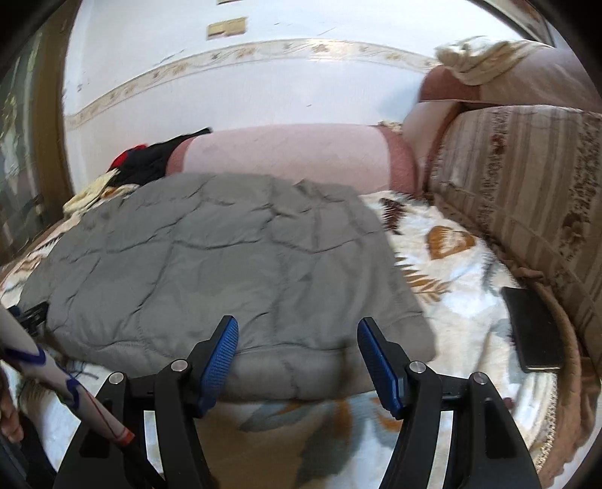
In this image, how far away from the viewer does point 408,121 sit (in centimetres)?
70.7

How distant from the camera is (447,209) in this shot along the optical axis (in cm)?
49.2

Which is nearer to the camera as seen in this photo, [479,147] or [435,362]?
[435,362]

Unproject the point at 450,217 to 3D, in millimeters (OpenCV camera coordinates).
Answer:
(375, -104, 470)

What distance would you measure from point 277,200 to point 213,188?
0.087 m

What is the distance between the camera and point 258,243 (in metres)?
0.201

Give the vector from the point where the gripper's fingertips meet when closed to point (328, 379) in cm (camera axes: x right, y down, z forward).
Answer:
(1.8, 4.0, 0.4)

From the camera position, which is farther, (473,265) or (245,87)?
(245,87)

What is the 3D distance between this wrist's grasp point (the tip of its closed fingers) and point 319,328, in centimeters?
2.4

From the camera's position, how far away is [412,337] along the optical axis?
0.140 m

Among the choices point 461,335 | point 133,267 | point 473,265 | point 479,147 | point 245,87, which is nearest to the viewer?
point 133,267

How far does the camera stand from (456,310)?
22.4cm

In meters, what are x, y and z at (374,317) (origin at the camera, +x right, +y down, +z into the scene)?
(0.054, 0.040, 0.151)

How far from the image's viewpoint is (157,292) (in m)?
0.152

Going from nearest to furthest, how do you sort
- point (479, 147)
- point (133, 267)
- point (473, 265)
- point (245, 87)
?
1. point (133, 267)
2. point (473, 265)
3. point (479, 147)
4. point (245, 87)

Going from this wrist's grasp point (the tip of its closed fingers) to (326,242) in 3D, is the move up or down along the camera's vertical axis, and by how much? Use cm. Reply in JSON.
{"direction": "up", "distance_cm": 5.3}

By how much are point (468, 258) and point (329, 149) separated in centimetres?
46.7

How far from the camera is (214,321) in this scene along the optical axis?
0.475ft

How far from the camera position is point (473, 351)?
174mm

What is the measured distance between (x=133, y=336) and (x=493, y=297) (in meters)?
0.416

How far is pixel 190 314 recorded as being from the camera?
5.69 inches

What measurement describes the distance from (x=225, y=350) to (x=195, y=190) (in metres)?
0.246

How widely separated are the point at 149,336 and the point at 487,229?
1.942 ft

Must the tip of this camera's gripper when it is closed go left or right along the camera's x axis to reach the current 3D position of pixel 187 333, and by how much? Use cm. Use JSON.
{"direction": "left", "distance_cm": 7.4}

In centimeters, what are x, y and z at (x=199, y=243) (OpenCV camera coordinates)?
(-8.7, -1.5, 19.2)

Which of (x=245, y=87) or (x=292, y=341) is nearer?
(x=292, y=341)

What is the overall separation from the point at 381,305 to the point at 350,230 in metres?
0.102
